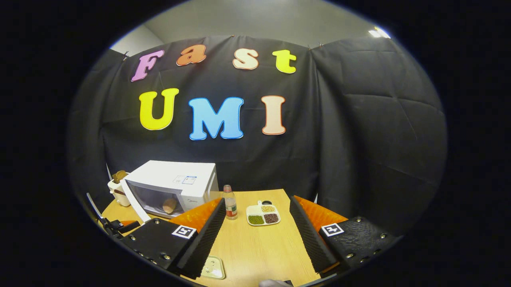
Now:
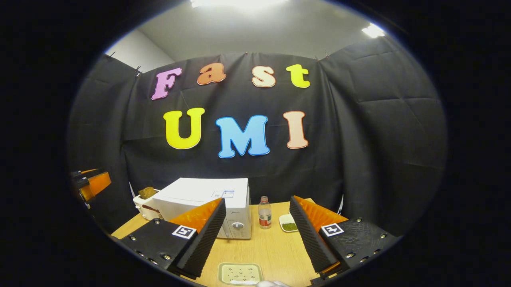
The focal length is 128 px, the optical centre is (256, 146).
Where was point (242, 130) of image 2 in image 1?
[216, 112]
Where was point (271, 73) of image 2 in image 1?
[255, 56]
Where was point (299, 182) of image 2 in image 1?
[272, 171]
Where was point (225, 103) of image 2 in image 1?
[201, 83]
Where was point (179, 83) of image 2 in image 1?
[159, 64]
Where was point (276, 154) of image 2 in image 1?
[250, 139]
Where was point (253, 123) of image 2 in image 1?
[228, 105]
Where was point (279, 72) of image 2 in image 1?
[264, 56]
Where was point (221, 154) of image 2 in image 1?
[192, 136]
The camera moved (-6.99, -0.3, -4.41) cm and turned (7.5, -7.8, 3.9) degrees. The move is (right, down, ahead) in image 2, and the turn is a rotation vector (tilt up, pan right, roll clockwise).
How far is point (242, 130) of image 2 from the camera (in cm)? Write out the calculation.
In image 1: (216, 112)
Lens distortion: too large to triangulate
Depth by eye ≈ 83.7 cm
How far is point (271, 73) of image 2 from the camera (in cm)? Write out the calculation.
In image 1: (255, 56)
Lens distortion: too large to triangulate
Depth by eye ≈ 84.5 cm
